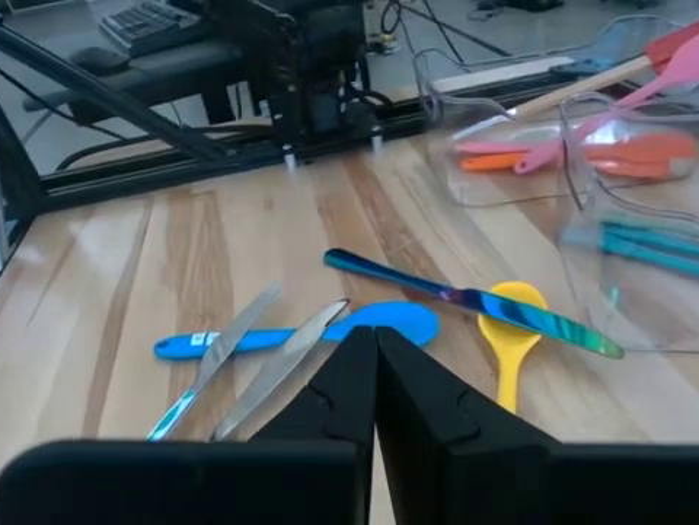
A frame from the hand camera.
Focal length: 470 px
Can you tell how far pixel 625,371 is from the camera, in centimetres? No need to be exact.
29

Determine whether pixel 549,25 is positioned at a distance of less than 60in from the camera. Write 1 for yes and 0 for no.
0

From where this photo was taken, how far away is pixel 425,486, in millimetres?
67

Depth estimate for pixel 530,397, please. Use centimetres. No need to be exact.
28

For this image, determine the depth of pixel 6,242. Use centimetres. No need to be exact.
48

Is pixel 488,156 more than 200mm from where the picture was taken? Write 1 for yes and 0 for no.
1

